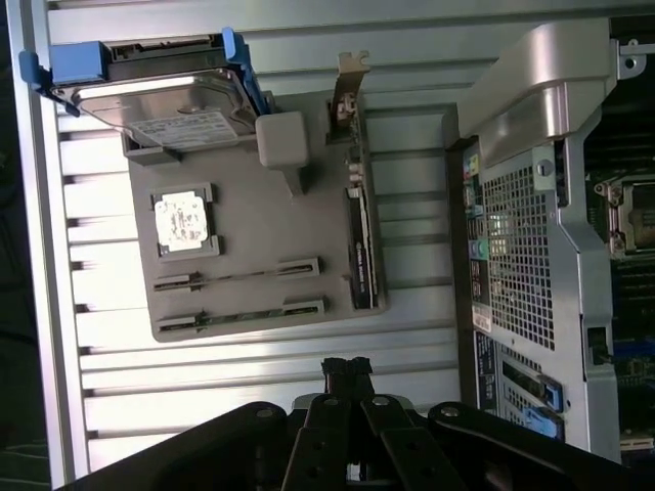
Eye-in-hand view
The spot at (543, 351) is 0.128 m above the table.
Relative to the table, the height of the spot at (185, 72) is 0.154 m.
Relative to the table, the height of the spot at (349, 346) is 0.000 m.
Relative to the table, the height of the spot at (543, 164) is 0.152 m.
